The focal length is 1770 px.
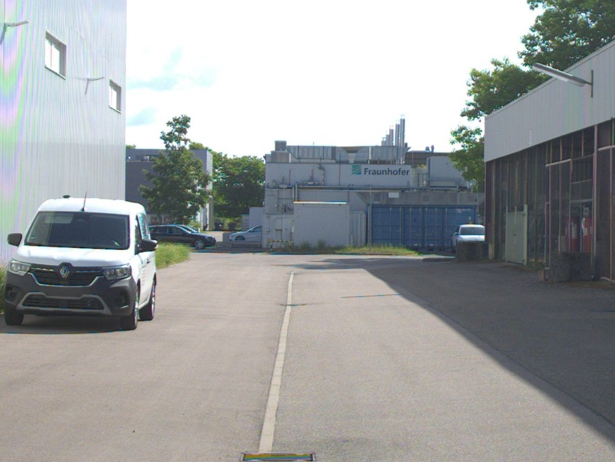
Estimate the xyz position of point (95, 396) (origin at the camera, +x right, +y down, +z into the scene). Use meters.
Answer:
(-1.86, 1.44, 15.52)

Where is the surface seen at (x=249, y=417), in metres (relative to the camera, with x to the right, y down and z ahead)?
(-0.47, 1.51, 14.45)

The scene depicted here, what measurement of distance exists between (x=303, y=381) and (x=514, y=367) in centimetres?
234

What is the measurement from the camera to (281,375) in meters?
18.4

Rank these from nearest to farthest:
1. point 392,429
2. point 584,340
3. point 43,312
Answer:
point 392,429 → point 584,340 → point 43,312

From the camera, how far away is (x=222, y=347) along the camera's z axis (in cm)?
2168

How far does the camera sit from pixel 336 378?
18.0m

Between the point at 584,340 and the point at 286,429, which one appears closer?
the point at 286,429

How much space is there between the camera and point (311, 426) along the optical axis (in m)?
14.0

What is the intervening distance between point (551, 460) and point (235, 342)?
11.4 m

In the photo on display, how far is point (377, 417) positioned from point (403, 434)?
1.13 metres

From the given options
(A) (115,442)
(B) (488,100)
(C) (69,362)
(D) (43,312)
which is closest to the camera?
(A) (115,442)

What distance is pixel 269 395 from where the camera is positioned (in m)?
16.4

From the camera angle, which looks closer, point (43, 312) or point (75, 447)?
point (75, 447)

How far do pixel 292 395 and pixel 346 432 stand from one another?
9.70 ft

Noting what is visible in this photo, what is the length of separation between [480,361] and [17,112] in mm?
24170

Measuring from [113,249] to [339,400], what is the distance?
29.9 ft

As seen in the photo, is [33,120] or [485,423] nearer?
[485,423]

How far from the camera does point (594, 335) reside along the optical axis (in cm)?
2315

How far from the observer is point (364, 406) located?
49.9 feet

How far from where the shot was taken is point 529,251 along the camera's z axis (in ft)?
206

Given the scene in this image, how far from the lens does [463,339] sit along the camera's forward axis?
22938 millimetres

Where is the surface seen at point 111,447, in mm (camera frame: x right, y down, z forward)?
(-1360, 1486, 12280)
